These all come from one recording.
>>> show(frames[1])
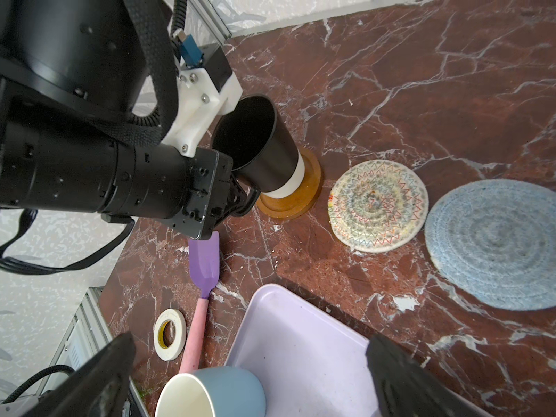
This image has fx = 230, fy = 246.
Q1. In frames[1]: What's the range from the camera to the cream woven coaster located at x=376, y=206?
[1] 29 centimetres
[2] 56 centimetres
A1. [1] 29 centimetres

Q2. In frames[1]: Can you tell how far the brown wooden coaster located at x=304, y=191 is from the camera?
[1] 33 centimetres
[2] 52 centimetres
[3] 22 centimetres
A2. [1] 33 centimetres

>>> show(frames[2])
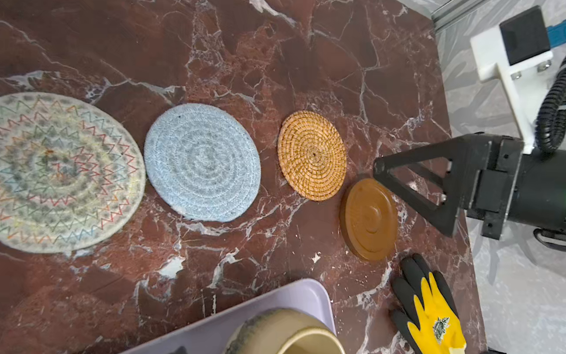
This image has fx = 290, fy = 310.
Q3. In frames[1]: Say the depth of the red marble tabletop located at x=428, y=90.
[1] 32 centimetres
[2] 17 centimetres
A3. [1] 32 centimetres

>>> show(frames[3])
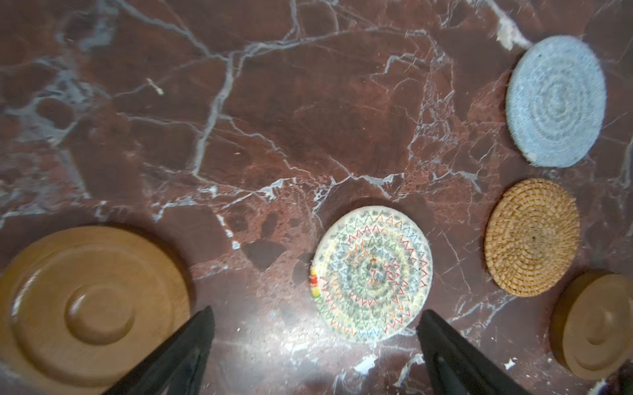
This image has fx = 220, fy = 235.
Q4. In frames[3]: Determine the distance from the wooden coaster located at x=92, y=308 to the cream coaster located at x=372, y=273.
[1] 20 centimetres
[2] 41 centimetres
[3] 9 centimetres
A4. [1] 20 centimetres

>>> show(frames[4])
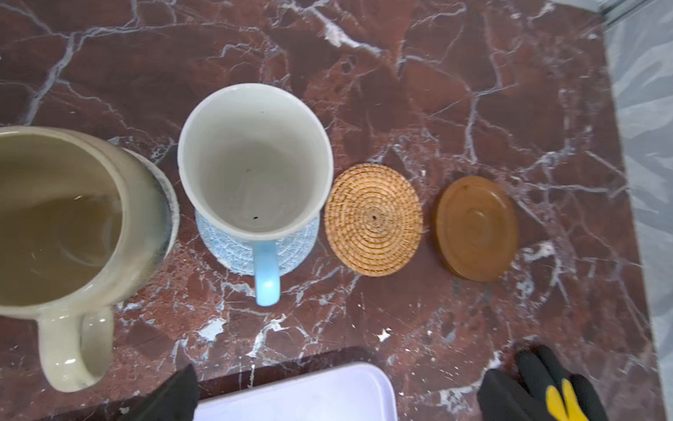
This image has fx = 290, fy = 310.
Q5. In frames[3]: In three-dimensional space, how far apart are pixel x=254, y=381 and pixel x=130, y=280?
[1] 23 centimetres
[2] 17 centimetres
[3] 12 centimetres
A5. [3] 12 centimetres

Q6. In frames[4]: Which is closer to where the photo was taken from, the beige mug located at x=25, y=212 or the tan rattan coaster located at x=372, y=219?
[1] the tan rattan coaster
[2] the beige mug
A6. [2] the beige mug

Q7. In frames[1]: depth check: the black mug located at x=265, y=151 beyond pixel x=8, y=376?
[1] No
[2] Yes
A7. [1] No

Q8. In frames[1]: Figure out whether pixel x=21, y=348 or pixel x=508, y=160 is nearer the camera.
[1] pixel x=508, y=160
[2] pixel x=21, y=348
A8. [1] pixel x=508, y=160

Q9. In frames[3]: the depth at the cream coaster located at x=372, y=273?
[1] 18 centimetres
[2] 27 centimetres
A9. [1] 18 centimetres

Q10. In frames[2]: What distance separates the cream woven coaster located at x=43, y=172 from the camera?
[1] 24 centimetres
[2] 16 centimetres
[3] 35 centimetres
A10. [1] 24 centimetres

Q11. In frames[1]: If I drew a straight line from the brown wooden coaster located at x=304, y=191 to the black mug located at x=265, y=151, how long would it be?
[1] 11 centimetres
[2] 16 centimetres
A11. [1] 11 centimetres

